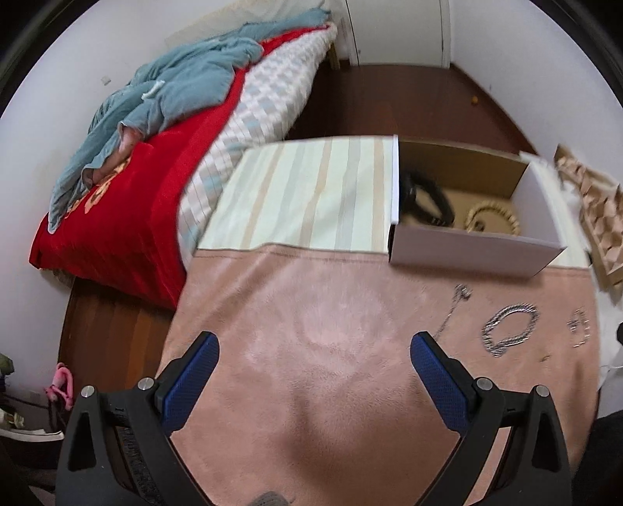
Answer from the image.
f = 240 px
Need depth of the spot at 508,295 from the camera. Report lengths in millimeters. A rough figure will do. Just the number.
184
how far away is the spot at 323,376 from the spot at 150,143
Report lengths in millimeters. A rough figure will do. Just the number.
628
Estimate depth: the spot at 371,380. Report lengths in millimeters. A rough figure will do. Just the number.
186
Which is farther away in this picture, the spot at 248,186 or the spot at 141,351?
spot at 141,351
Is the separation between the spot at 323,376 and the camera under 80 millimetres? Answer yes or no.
no
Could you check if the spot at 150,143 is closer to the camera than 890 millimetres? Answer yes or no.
yes
